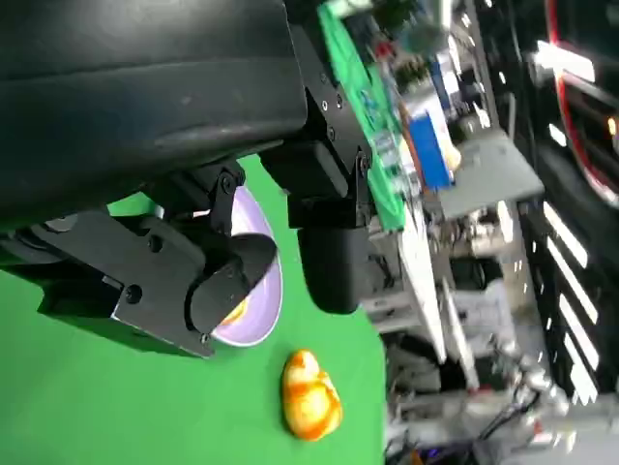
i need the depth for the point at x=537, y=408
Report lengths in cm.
232.8
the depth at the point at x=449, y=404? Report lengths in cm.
264.9
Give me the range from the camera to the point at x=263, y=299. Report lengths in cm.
45.3
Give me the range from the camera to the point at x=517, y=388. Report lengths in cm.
242.2
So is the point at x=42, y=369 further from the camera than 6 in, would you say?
yes
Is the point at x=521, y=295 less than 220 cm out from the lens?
no
